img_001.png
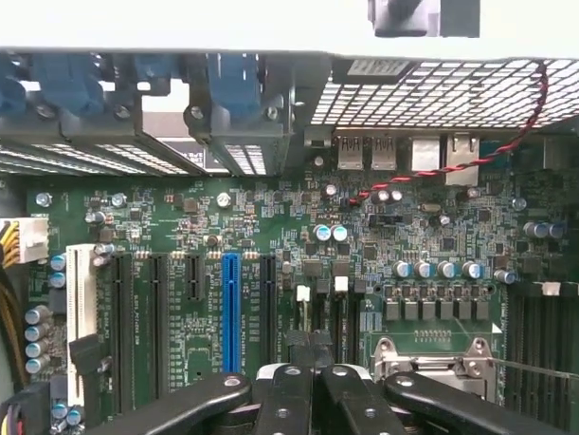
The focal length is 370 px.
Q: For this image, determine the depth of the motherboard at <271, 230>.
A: 21.2 cm
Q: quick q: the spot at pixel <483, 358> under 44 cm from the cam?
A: yes
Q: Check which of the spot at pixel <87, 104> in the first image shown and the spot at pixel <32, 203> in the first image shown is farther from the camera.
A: the spot at pixel <32, 203> in the first image shown
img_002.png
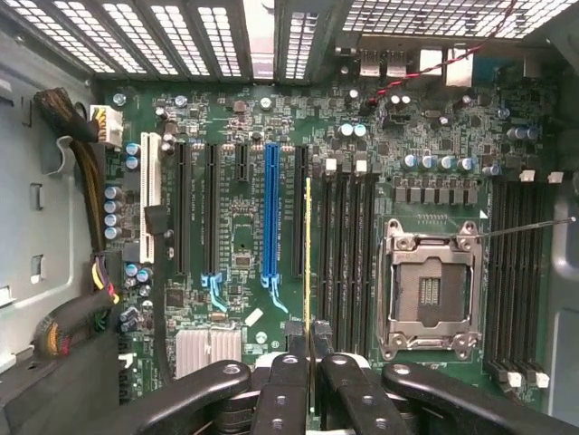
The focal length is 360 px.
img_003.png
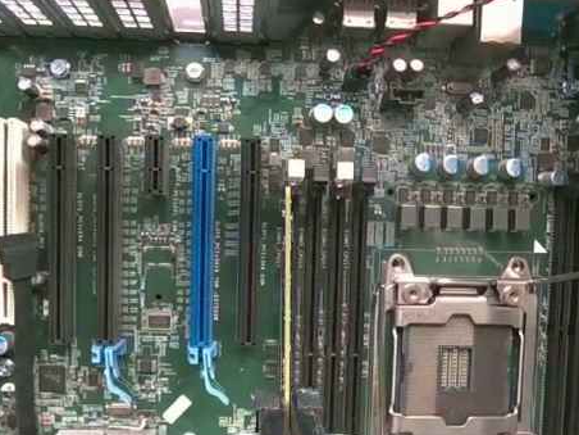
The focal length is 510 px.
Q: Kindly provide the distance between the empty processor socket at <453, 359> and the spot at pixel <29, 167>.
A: 20.8 cm
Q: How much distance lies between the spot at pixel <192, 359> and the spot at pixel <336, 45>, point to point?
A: 15.0 cm
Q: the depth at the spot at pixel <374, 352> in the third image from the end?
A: 21.4 cm
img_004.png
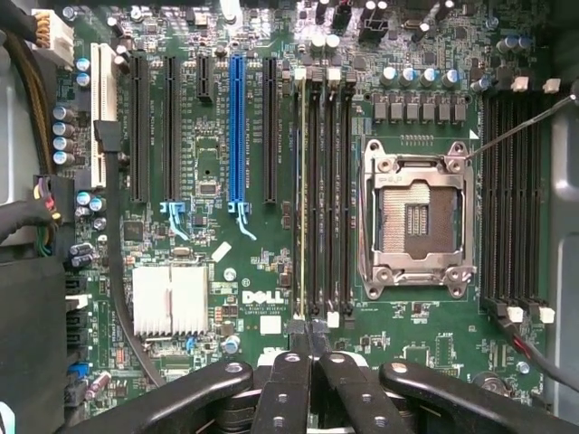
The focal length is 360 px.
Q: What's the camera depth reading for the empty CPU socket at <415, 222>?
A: 23.1 cm
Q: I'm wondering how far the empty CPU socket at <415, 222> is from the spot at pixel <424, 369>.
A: 14.3 cm
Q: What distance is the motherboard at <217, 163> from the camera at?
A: 22.7 cm
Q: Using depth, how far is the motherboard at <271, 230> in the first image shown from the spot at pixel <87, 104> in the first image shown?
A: 13.0 cm
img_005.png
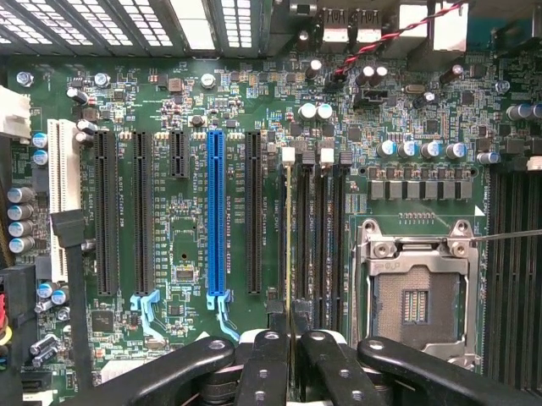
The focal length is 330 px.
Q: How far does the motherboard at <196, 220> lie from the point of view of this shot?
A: 19.0 cm
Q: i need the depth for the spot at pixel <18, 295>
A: 17.3 cm
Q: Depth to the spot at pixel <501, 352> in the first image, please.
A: 21.7 cm
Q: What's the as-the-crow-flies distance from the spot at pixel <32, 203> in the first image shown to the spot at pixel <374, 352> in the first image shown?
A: 21.2 cm
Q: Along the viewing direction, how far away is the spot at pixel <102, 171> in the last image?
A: 18.1 cm
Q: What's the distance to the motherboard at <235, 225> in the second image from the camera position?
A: 25.1 cm
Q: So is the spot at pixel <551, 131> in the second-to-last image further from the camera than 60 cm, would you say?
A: no
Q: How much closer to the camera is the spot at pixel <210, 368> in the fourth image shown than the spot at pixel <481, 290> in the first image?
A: 11.7 cm
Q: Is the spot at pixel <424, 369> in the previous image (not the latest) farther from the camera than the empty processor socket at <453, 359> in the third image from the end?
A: no
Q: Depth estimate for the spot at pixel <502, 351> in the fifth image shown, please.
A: 19.9 cm
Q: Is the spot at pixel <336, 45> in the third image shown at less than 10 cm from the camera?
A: no
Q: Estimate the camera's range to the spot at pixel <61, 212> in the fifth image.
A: 16.5 cm
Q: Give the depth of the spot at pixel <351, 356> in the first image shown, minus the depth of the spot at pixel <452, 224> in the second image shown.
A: -4.6 cm
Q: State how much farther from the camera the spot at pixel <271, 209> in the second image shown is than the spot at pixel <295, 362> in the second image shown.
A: 13.4 cm
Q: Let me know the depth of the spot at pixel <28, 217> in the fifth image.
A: 18.4 cm
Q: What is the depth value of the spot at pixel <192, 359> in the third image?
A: 20.8 cm
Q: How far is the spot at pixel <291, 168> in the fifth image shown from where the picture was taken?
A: 18.5 cm
